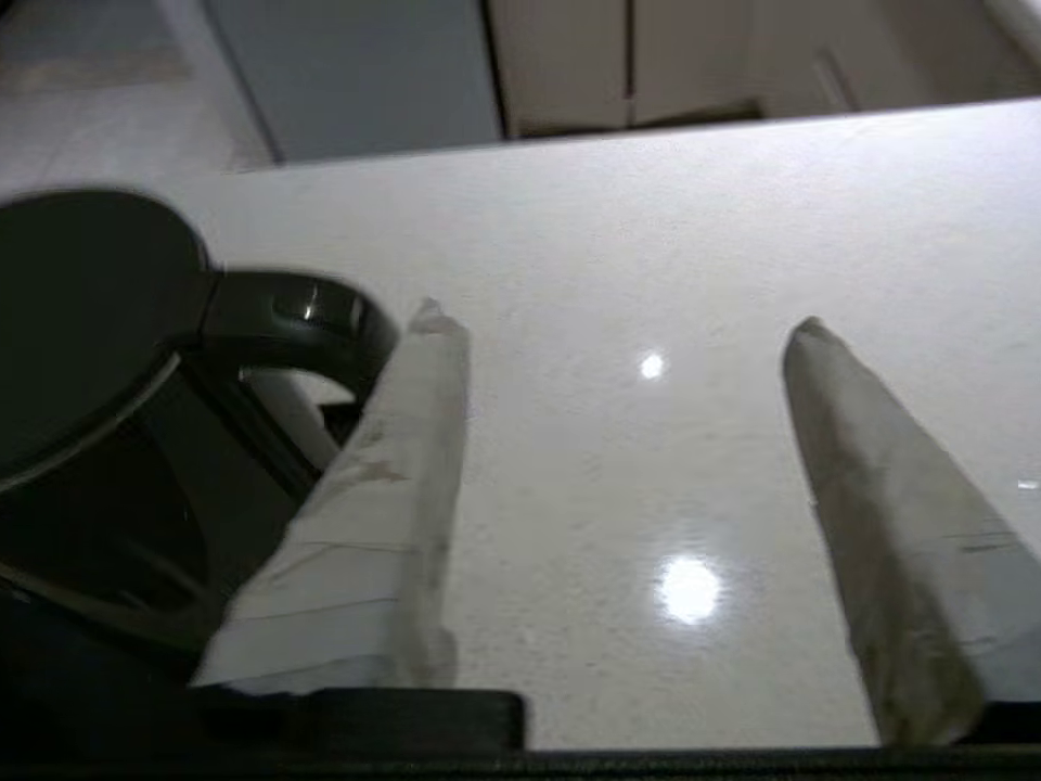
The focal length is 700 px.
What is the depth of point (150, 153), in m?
2.234
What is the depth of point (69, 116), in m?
2.367
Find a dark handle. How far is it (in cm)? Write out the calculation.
Location: (290, 321)
Opposite edges: (288, 367), (316, 278)
Size in pixels = √((316 − 288)² + (367 − 278)²) = 93 px
True size ≈ 3.0 cm
Depth = focal length × true size ÷ size in pixels = 700 × 3.0 ÷ 93 = 22.6 cm
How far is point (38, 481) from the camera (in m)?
0.203
